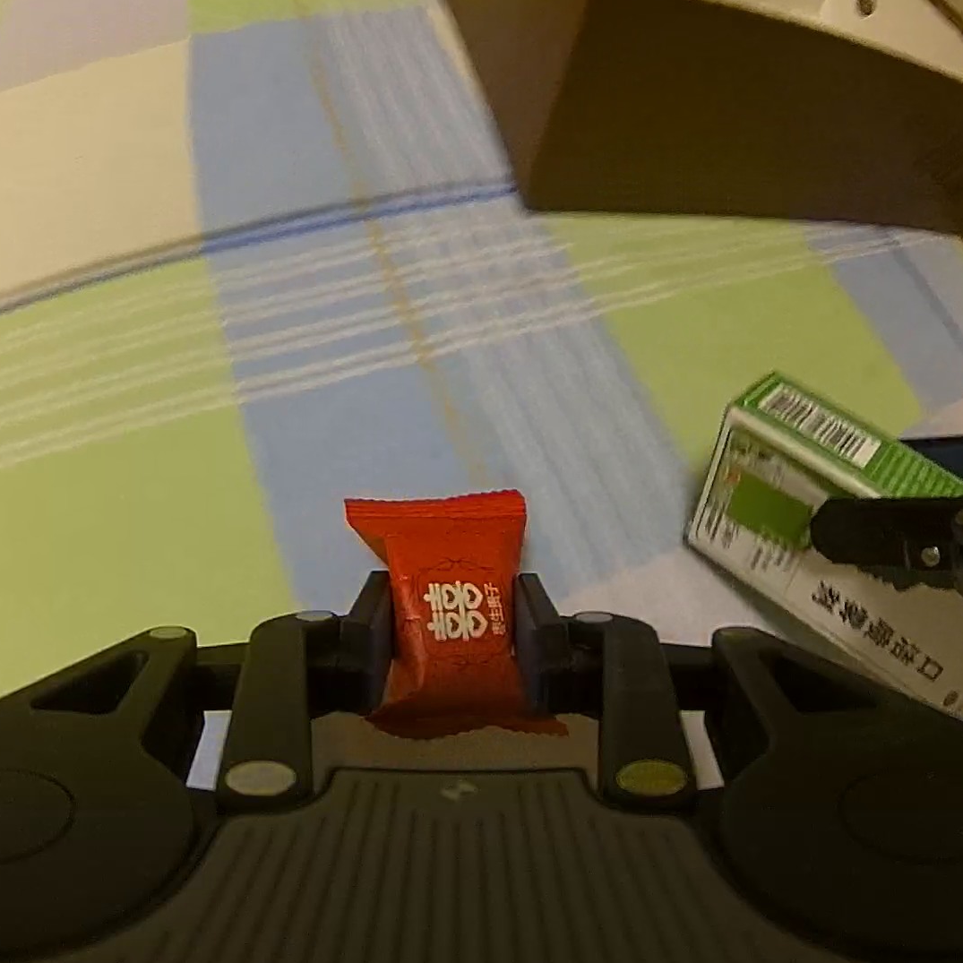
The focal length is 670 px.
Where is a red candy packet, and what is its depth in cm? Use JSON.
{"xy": [451, 554], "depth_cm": 15.2}
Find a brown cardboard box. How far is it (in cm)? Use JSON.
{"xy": [735, 81], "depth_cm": 22.9}
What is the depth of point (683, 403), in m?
0.255
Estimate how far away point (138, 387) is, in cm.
22.4
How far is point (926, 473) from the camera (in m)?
0.155
